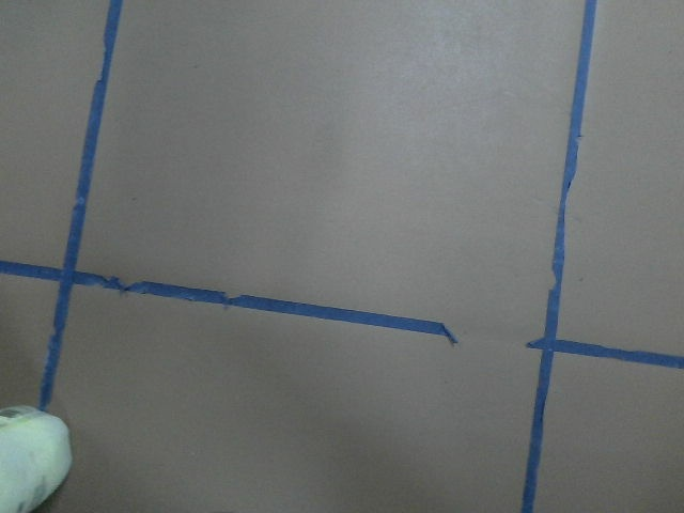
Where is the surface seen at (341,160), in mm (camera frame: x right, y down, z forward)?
(-2, -78, 411)

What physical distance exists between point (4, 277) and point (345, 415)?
29.4cm

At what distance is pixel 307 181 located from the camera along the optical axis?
0.409m

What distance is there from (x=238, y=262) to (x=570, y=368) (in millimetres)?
286

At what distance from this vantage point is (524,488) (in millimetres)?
401

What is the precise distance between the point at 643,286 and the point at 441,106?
228 mm

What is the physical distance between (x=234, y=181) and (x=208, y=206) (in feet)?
0.097

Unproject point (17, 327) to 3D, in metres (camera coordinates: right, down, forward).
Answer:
(-0.259, 0.058, 0.391)

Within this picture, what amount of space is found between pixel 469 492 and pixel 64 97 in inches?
18.13

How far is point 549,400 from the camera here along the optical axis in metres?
0.406

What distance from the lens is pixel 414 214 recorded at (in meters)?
0.411

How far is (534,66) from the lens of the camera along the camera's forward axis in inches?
16.67

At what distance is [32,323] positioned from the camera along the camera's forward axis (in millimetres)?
392

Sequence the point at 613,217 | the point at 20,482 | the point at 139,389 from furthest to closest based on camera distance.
the point at 613,217 → the point at 139,389 → the point at 20,482

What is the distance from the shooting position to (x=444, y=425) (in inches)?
15.79

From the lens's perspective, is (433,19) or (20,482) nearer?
(20,482)

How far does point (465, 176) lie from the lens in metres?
0.415

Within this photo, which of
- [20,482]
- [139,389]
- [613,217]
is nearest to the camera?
[20,482]

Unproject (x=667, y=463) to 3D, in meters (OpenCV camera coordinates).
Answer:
(0.268, 0.173, 0.407)

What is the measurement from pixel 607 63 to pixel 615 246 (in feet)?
0.521

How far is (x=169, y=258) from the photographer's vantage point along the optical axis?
40.0 cm

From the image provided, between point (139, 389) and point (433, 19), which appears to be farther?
point (433, 19)
